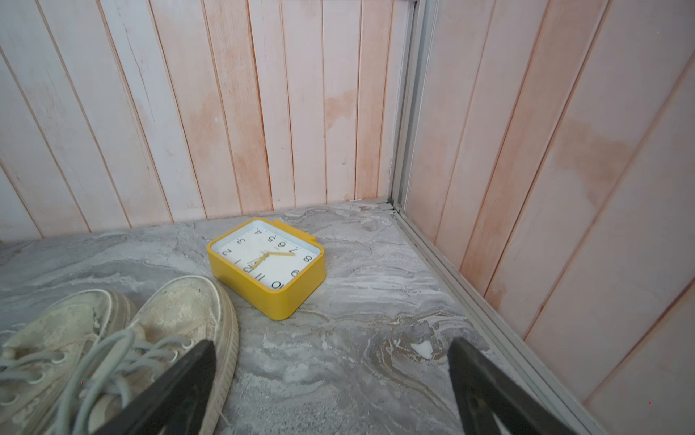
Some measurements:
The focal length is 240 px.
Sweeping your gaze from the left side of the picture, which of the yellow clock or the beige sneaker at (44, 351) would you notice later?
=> the yellow clock
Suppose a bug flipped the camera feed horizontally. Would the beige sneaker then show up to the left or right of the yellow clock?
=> right
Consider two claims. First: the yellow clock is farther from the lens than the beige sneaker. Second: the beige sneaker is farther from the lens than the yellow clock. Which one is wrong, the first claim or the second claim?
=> the second claim
